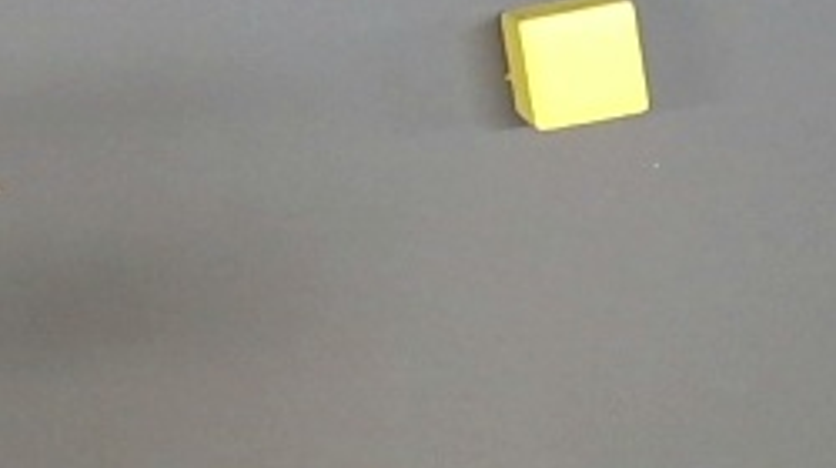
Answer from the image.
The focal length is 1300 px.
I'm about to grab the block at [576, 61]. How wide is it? 0.057 m
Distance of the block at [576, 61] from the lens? 0.544 m
